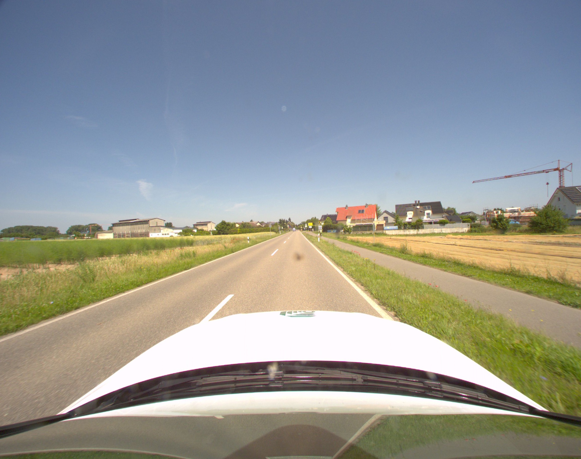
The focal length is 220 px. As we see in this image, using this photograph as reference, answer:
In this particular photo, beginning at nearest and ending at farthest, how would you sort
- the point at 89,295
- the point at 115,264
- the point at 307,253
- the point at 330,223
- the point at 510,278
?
the point at 89,295 → the point at 510,278 → the point at 115,264 → the point at 307,253 → the point at 330,223

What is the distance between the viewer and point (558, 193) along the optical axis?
65.1 metres

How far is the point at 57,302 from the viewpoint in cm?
494

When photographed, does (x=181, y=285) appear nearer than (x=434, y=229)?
Yes

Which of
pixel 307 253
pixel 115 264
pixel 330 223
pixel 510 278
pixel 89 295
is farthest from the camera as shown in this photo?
pixel 330 223

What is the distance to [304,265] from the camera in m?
9.09

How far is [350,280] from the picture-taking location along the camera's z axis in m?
6.28

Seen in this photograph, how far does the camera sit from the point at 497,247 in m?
20.9

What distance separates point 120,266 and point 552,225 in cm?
7628

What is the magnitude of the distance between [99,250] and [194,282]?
1691 cm

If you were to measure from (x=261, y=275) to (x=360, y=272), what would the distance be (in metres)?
3.20

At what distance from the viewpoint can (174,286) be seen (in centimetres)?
632

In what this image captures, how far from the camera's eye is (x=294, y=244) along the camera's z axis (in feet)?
70.1

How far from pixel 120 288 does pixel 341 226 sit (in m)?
70.7

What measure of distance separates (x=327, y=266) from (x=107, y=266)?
29.8ft

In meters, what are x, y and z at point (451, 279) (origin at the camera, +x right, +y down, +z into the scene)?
(5.56, 1.81, 7.73)

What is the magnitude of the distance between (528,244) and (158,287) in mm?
35191

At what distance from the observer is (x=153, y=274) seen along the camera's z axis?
8.12 metres

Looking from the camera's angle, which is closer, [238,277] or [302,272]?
[238,277]

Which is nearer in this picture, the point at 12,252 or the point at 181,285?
the point at 181,285

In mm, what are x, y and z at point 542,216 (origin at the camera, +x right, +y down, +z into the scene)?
(57306, -2665, 50236)

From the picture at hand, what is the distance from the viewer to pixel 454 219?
2625 inches

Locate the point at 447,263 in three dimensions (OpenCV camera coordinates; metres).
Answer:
(7.39, 1.68, 10.55)
